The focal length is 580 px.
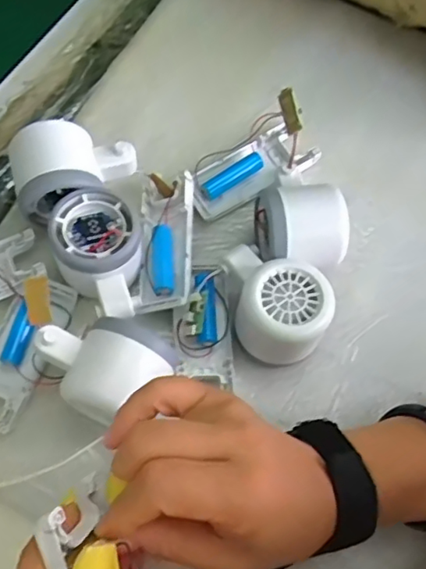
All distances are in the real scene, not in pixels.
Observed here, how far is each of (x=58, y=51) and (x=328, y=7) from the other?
0.237m

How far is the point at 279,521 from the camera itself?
0.236 m

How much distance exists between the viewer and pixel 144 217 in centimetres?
42.6

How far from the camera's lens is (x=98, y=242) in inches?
14.61

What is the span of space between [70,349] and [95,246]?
7.0 cm

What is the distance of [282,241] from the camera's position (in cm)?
38.1

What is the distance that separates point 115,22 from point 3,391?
1.077 ft

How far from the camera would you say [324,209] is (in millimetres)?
384

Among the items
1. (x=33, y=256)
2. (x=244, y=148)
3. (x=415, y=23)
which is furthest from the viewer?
(x=415, y=23)

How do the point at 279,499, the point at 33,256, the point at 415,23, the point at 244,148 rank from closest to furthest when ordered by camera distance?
the point at 279,499 → the point at 33,256 → the point at 244,148 → the point at 415,23

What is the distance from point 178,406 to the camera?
27.8cm

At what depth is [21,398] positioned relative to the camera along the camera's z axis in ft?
1.184

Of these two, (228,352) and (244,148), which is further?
(244,148)

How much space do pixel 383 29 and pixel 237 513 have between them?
453 mm

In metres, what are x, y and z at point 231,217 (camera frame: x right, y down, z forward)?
(0.014, -0.049, 0.441)

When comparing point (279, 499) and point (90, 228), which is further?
point (90, 228)

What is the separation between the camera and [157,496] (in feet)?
0.735

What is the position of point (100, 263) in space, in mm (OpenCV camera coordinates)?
(-71, -13, 364)

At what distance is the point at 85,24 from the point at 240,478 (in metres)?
0.429

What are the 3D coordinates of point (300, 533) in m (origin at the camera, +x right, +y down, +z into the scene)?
(0.039, 0.110, 0.249)

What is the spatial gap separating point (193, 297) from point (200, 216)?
0.242 ft

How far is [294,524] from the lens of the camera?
242mm
